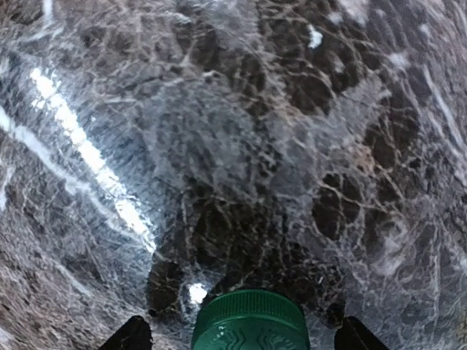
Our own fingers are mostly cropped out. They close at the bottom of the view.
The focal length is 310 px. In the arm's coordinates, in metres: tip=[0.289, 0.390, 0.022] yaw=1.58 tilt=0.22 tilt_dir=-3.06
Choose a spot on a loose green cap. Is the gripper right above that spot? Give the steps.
Loose green cap: at (250, 340)
Going straight down, the gripper lands at: (244, 335)
Gap right in the picture ≈ 0.002 m
Gap up in the picture ≈ 0.005 m
Picture right, in the arm's axes = (cos(yaw), sin(yaw)) = (cos(1.58), sin(1.58)) = (-0.009, 1.000)
Picture up, in the arm's axes = (-sin(yaw), cos(yaw)) = (-1.000, -0.009)
Move = gap right × picture right + gap up × picture up = 0.002 × (-0.009, 1.000) + 0.005 × (-1.000, -0.009) = (-0.005, 0.002) m
Target = tip + move = (0.289, 0.390) + (-0.005, 0.002) = (0.284, 0.392) m
Length of the move = √((-0.005)² + 0.002²) = 0.005 m
Lined up (within 0.02 m)? 0.005 < 0.02, so yes
